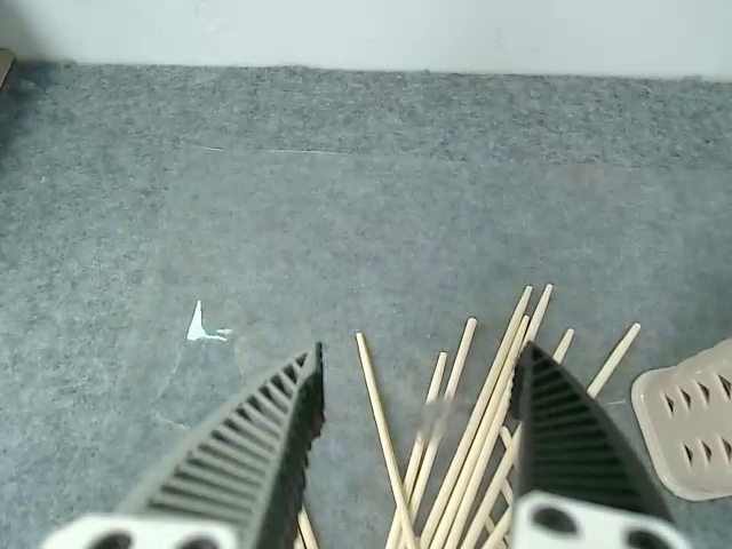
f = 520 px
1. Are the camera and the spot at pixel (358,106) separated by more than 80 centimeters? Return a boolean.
false
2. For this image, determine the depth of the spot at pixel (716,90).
approx. 41.5 centimeters
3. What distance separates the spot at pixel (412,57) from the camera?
approx. 42.0 centimeters
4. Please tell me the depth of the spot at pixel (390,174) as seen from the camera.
approx. 38.6 centimeters
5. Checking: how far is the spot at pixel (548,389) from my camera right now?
approx. 11.1 centimeters
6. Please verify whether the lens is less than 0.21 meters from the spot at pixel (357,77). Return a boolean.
false
